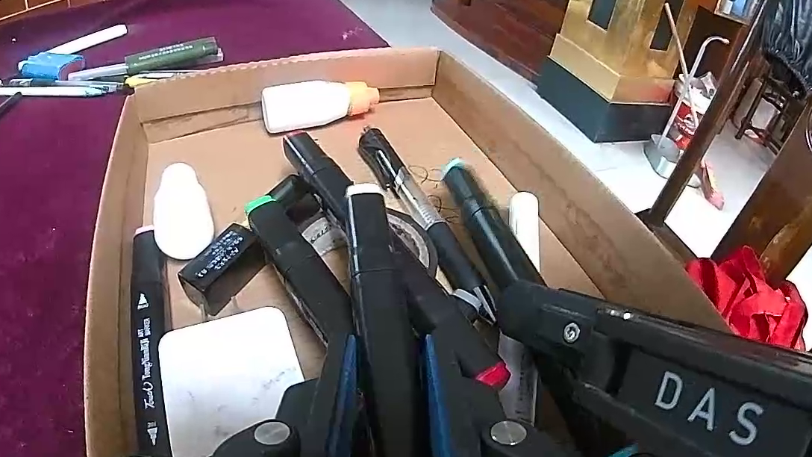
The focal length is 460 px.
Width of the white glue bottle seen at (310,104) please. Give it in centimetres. My estimate is 3 centimetres.
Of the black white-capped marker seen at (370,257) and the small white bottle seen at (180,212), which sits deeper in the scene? The small white bottle is further.
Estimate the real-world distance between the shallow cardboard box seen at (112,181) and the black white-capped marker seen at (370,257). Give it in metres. Around 0.13 metres, point to point.
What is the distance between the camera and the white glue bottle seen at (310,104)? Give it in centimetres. It's 26 centimetres away.
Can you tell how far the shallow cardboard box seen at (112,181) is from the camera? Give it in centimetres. 18 centimetres, roughly.
